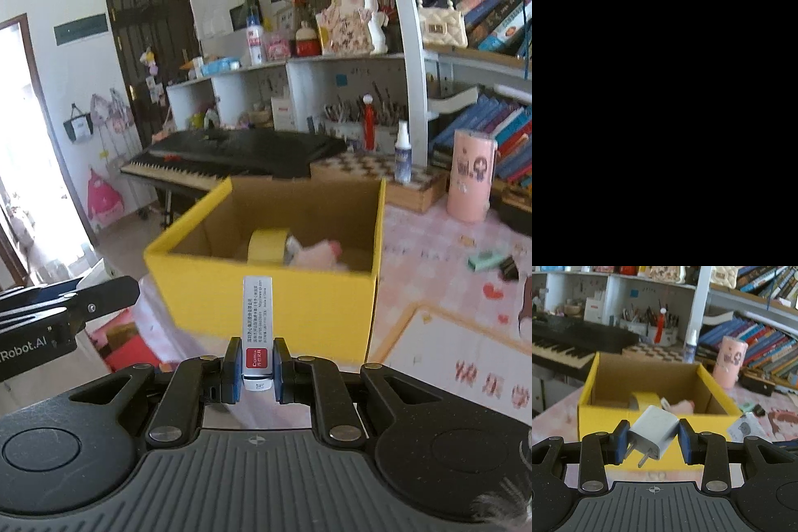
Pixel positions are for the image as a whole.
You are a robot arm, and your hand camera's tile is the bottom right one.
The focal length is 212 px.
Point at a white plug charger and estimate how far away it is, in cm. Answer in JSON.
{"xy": [655, 434], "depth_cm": 12.9}
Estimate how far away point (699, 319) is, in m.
0.74
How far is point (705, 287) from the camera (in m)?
0.70
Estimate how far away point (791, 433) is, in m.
0.47
